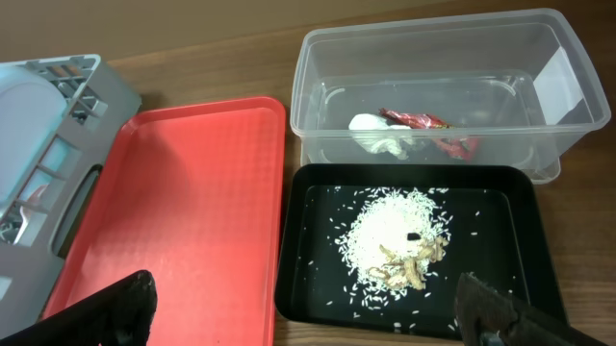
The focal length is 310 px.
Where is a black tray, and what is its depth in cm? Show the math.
Location: (503, 254)
Edge pixels: (281, 250), (548, 253)
Size in pixels = sqrt((548 - 281)**2 + (253 - 250)**2) = 267 px
Physical size ~ 27.1 cm
Distance = focal length * physical size / size in pixels = 310 * 27.1 / 267 = 31.5 cm
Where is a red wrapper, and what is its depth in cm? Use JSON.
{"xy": [460, 148], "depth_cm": 34.2}
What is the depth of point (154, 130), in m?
0.54
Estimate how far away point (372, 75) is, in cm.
48.6
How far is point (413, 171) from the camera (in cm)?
38.0
